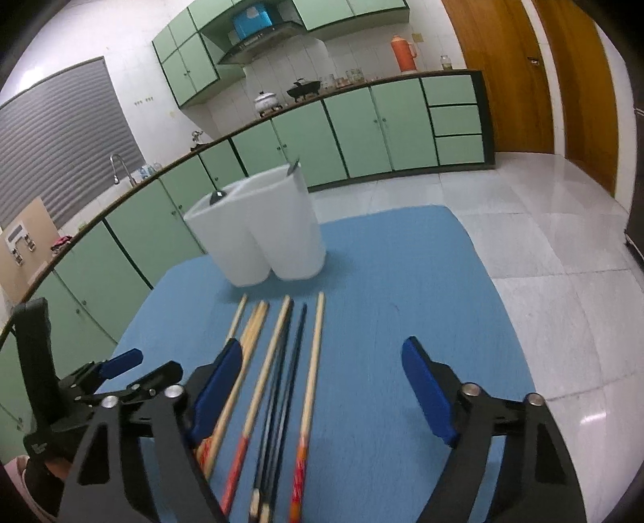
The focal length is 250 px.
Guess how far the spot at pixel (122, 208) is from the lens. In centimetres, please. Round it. Close to 109 cm.
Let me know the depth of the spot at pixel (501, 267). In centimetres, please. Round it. It's about 80 cm away.
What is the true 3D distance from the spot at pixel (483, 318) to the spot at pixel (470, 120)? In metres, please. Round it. 1.81 m or so.
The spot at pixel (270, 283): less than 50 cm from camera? Yes
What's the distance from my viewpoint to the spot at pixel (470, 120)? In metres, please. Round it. Maybe 1.26 m.
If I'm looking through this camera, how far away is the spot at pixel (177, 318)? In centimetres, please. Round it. It's about 33 cm away.
